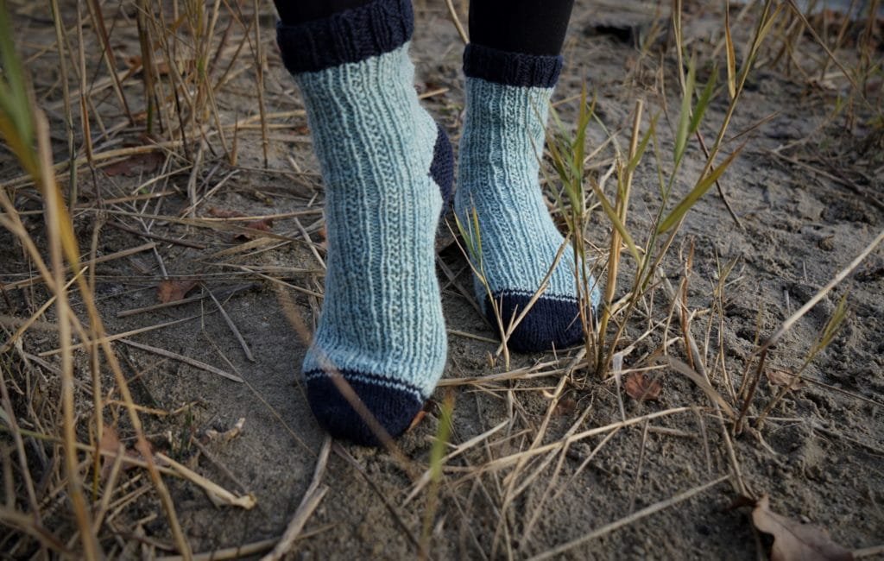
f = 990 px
the dry grass blade at 179,359 depth from viewpoint:
831mm
the dry grass blade at 179,359 est. width:
5mm
estimated 3D distance, the navy blue sock toe at 375,400 to the dry grass blade at 179,359:
193mm
real length of the navy blue sock cuff at 511,67:
85mm
the navy blue sock cuff at 511,67 camera distance:
865mm
